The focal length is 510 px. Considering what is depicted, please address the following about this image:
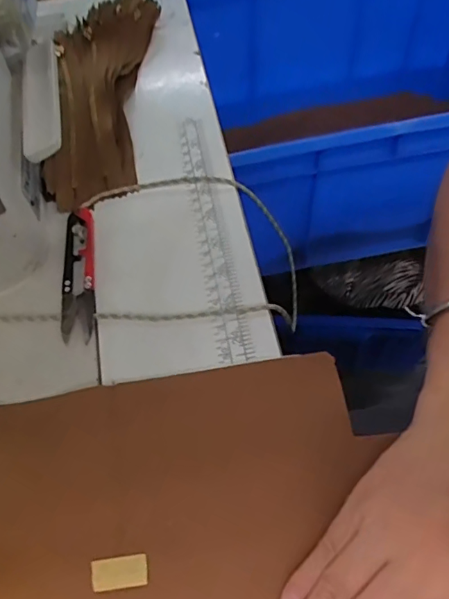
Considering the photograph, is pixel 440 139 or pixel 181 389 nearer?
pixel 181 389

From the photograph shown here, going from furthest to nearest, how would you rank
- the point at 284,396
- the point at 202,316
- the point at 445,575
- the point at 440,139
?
the point at 440,139, the point at 202,316, the point at 284,396, the point at 445,575

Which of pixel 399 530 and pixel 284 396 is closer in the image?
pixel 399 530

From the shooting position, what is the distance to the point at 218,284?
339 millimetres

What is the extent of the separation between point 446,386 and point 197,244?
7.34 inches

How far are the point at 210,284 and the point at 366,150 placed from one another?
265 mm

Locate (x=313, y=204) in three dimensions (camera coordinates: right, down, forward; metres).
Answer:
(0.098, -0.103, 0.575)

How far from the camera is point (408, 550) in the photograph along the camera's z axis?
0.205m

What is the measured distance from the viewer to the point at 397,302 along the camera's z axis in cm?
74.6

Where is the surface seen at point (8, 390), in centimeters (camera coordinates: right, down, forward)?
(-13.0, 5.5, 30.2)

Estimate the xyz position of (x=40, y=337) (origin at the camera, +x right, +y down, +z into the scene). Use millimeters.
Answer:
(-117, 25, 322)

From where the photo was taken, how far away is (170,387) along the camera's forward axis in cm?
29.8

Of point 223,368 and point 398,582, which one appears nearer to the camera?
point 398,582

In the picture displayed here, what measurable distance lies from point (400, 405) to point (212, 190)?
29.21 inches

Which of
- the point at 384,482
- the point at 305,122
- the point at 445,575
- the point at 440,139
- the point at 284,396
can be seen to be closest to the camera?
the point at 445,575

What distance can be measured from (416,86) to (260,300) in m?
0.727

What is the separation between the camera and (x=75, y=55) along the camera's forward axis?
46.4 cm

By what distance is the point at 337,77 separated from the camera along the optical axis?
862 millimetres

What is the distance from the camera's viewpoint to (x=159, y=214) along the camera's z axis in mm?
373

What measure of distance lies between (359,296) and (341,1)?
1.307 ft

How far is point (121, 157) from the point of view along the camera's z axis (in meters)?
0.395

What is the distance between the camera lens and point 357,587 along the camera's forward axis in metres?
0.209

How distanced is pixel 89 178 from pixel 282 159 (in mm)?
193
